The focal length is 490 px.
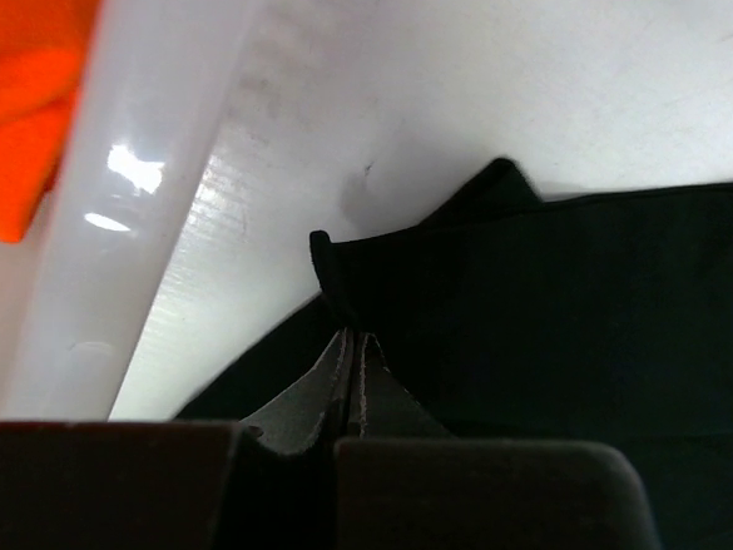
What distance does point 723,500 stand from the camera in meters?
0.274

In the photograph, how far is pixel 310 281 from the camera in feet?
0.614

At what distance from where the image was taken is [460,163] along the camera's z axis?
17.2 centimetres

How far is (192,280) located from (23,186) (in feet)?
0.265

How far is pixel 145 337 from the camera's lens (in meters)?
0.189

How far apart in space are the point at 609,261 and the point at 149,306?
177 millimetres

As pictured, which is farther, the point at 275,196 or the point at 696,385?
the point at 696,385

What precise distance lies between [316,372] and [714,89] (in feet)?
0.566

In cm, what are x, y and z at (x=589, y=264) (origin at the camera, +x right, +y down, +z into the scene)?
(8.7, -0.4, 18.9)

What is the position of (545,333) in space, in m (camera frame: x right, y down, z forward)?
(0.073, 0.024, 0.197)

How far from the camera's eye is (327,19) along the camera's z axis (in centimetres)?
14.6

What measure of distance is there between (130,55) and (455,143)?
10.3 centimetres

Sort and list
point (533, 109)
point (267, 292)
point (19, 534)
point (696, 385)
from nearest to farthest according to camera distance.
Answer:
point (19, 534)
point (533, 109)
point (267, 292)
point (696, 385)

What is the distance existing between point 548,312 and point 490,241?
4.2cm

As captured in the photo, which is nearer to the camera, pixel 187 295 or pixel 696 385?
pixel 187 295

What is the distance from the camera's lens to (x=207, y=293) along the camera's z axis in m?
0.184

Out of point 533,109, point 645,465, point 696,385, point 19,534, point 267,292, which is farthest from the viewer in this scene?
point 645,465

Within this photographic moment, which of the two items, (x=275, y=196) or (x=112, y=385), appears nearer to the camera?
(x=275, y=196)

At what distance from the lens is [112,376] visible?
0.188m

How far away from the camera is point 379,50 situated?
0.151 meters

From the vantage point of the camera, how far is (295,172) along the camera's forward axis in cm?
16.7

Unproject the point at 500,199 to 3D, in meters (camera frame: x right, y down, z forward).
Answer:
(0.048, -0.027, 0.175)

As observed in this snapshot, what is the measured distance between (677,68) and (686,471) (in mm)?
213
